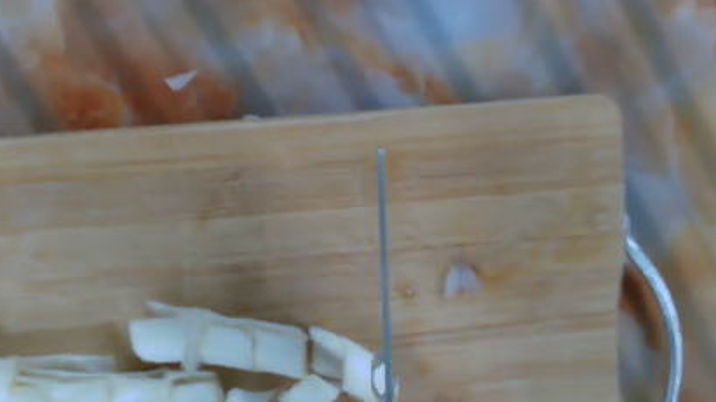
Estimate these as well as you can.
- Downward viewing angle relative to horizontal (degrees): 86
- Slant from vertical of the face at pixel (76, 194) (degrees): 90
